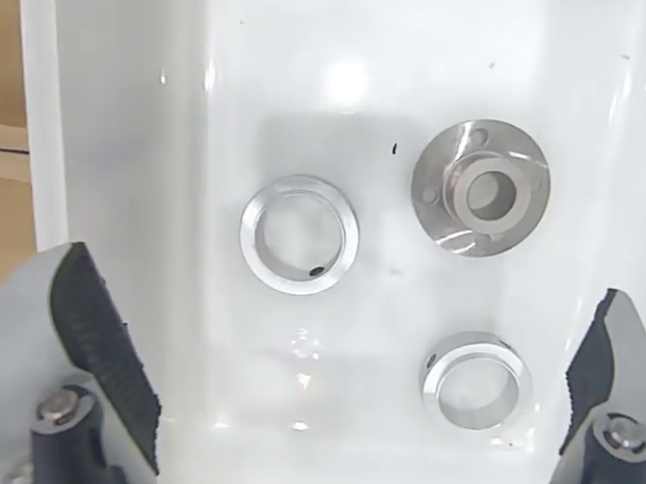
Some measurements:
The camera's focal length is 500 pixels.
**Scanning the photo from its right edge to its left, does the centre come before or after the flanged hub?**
After

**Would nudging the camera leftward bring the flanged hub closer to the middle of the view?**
No

